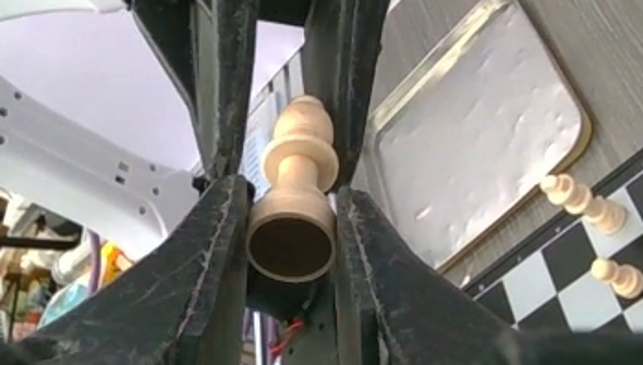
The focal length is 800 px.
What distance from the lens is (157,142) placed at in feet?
3.16

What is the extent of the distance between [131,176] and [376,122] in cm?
23.2

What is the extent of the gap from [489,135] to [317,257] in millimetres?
454

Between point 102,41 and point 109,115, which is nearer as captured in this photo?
point 102,41

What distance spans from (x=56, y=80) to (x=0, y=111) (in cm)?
40.3

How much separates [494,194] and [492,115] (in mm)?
66

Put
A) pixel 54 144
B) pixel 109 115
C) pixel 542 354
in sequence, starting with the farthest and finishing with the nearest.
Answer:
1. pixel 109 115
2. pixel 54 144
3. pixel 542 354

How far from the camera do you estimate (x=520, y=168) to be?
0.54 meters

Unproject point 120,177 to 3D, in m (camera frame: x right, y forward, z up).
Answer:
(-0.142, 0.561, 0.004)

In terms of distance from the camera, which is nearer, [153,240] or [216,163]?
[216,163]

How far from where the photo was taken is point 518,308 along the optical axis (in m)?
0.47

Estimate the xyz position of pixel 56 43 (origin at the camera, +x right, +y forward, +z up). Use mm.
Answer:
(-289, 851, 152)

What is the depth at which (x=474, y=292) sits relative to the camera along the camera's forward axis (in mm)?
511

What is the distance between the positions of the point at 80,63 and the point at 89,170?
37.1cm

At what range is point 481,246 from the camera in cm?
54.6

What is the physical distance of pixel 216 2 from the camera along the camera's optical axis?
0.17 m

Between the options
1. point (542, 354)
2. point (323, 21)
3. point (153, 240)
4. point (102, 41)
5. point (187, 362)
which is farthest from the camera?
point (102, 41)

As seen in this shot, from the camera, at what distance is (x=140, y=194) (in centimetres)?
57.0

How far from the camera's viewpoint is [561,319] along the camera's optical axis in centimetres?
44.8

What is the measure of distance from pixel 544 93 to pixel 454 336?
49.2cm

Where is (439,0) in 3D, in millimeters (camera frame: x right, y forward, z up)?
(105, 702, 163)

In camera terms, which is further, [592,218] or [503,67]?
[503,67]

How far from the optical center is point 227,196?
133mm
